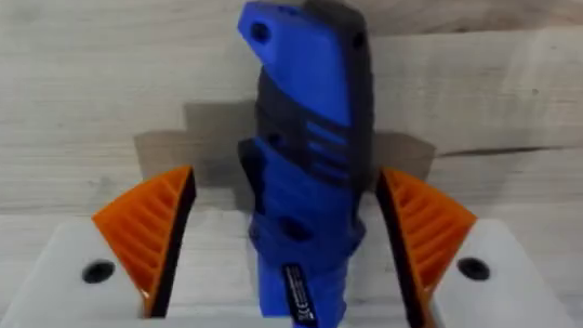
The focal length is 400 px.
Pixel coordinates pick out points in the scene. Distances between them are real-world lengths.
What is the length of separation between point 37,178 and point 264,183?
0.134m

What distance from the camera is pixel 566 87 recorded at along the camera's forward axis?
181mm

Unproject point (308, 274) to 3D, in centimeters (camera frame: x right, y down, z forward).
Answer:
(0.8, 5.3, 19.1)

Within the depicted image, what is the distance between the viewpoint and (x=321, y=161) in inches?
6.22

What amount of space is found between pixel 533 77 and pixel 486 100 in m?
0.021

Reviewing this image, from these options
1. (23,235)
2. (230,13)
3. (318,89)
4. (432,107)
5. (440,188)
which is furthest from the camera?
(23,235)

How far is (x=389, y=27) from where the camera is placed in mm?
167

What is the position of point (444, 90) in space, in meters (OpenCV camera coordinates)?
(0.069, -0.033, 0.182)

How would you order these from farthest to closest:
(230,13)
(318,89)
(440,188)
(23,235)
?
(23,235) → (440,188) → (230,13) → (318,89)

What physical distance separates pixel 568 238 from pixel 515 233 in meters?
0.031

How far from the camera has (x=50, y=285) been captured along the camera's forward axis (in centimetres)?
11.7

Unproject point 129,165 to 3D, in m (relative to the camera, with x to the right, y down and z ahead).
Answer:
(-0.086, 0.001, 0.206)

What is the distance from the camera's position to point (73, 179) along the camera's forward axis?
21.2cm

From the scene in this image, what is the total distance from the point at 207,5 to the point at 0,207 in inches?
6.83

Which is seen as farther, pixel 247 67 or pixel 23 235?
pixel 23 235

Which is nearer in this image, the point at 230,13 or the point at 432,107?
the point at 230,13

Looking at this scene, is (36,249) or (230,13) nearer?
(230,13)

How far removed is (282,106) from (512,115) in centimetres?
11.4

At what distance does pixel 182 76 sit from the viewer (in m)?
0.179

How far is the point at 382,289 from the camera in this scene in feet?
0.850

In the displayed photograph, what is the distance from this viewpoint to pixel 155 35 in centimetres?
16.9

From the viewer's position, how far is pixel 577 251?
0.238 meters

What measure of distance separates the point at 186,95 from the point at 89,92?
4.6 centimetres
